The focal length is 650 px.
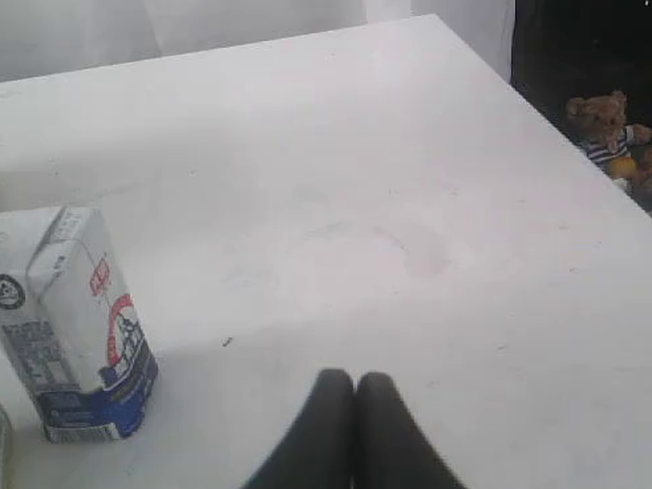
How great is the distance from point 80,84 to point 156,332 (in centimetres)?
40.0

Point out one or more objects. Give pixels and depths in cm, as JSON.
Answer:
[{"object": "small boxy carton", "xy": [67, 320], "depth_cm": 27.0}]

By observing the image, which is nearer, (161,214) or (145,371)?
(145,371)

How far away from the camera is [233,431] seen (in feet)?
1.004

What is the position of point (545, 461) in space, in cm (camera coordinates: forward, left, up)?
(27.2, -9.2, -9.1)

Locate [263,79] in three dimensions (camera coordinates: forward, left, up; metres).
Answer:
(0.634, 0.060, 0.159)

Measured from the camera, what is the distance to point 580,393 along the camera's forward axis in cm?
29.6

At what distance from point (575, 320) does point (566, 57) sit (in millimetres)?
1765

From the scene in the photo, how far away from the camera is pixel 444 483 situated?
0.266 feet

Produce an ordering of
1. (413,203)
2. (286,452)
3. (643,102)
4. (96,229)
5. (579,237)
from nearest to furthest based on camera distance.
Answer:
(286,452), (96,229), (579,237), (413,203), (643,102)

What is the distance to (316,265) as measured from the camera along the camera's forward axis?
396 millimetres

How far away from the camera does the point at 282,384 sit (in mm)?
325

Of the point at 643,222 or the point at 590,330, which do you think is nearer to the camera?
the point at 590,330

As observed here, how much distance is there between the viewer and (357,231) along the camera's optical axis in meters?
0.417

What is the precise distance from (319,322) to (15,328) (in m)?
0.148

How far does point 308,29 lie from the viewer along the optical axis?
0.797 metres

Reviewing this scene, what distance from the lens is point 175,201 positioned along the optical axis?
474 mm

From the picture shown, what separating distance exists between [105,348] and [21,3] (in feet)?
1.870
